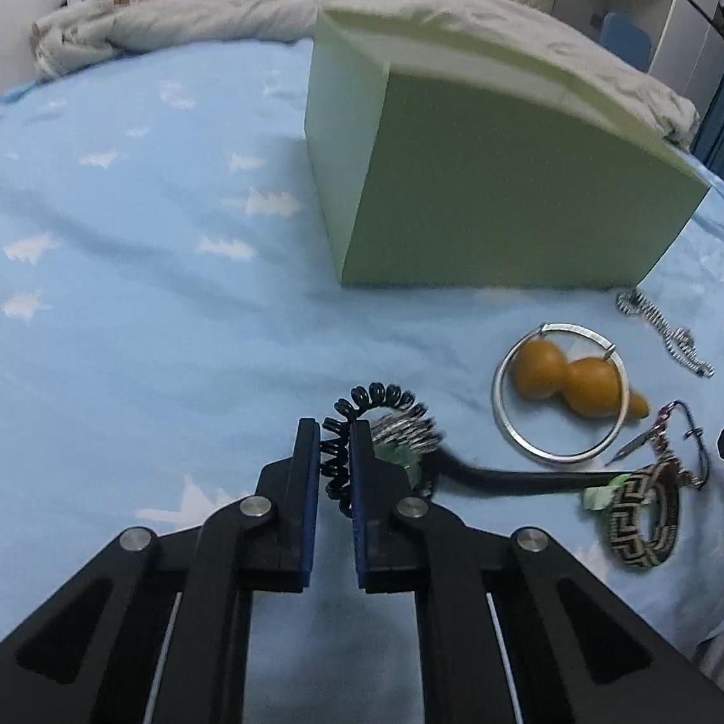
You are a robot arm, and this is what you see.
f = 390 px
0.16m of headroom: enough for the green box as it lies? yes
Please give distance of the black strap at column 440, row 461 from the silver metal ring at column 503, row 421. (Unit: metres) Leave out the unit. 0.040
